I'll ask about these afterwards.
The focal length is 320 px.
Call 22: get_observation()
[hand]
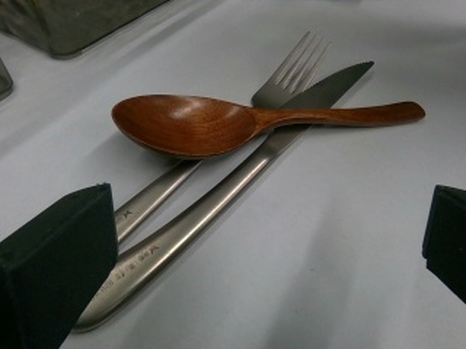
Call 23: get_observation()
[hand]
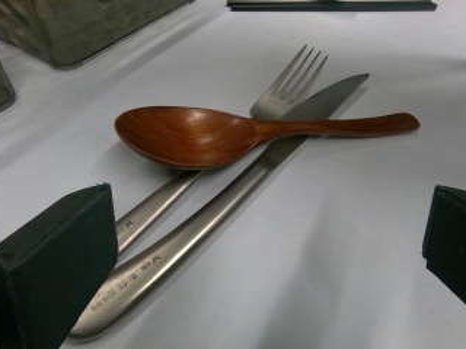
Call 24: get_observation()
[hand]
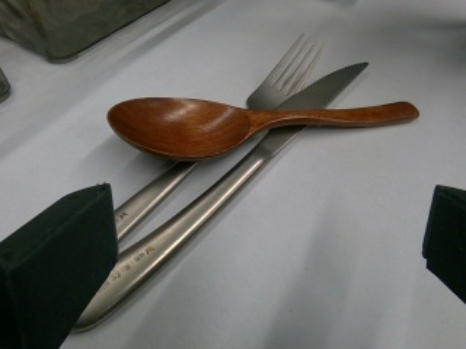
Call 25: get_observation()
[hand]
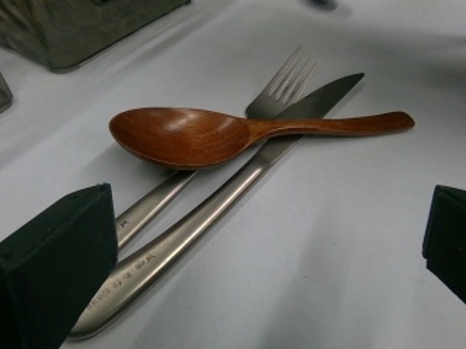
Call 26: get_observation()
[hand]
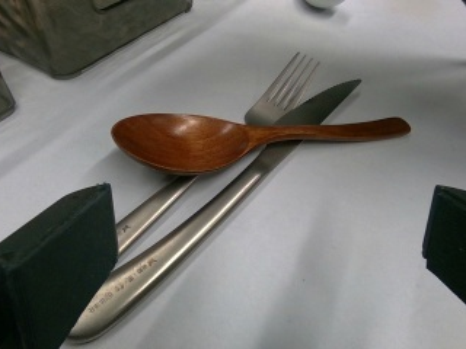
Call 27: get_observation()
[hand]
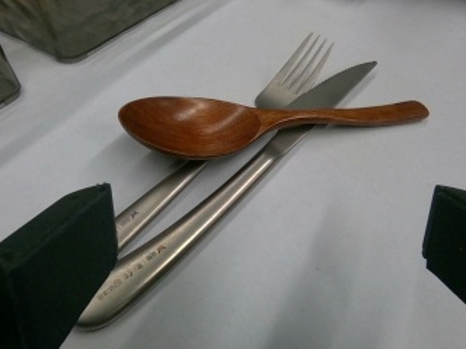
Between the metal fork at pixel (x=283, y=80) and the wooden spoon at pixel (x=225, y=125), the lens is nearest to the wooden spoon.
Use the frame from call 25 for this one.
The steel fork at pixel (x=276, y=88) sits 21.5 cm from the camera.
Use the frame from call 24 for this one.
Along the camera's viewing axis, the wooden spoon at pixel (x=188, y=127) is 14.9 cm out.
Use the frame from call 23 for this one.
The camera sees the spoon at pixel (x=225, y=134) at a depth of 15.3 cm.
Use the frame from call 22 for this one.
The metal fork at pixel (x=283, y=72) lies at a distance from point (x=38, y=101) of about 14.8 cm.
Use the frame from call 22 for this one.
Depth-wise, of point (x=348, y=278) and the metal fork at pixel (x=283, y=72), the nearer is point (x=348, y=278).
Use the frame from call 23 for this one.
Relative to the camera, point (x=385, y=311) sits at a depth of 12.5 cm.
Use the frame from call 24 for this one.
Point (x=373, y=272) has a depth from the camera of 13.2 cm.
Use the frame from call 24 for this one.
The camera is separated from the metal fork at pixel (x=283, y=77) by 21.1 cm.
